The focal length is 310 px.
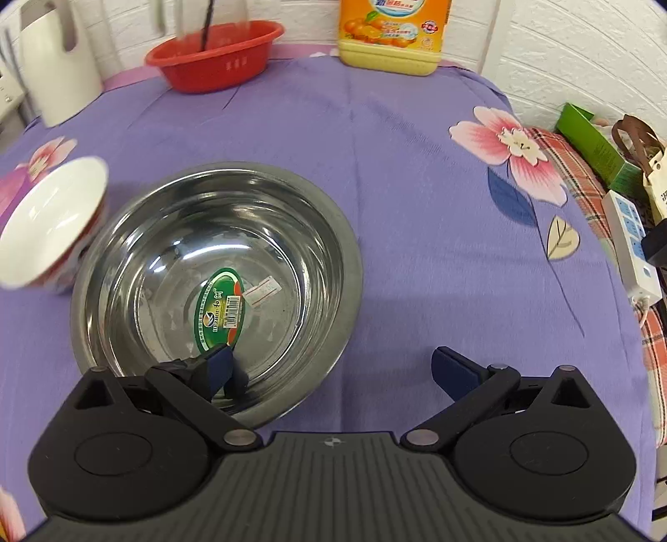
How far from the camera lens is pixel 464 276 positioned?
17.7cm

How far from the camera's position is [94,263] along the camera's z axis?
0.374 feet

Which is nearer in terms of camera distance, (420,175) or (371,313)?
(371,313)

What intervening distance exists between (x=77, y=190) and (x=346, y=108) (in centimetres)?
25.4

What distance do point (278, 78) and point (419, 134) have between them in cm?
19.5

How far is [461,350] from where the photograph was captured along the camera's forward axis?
0.153 m

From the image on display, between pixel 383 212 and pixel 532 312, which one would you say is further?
pixel 383 212

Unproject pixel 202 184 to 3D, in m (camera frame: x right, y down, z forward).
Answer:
(-0.065, -0.043, 0.139)

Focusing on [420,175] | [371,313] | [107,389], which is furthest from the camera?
[420,175]

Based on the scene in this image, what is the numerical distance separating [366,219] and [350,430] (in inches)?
5.02

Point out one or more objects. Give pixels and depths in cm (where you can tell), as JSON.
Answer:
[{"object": "white bowl", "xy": [50, 225]}, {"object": "soap bottle", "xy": [392, 37], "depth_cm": 30.2}, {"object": "kettle", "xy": [58, 70]}]

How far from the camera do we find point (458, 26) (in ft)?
1.164

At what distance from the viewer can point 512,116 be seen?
0.991ft

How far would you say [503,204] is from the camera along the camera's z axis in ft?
0.685

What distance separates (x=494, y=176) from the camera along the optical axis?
0.725 ft

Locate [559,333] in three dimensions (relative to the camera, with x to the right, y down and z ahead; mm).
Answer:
(143, 40, 157)

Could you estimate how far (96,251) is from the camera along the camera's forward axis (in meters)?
0.117

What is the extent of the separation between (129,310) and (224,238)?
6.0 centimetres
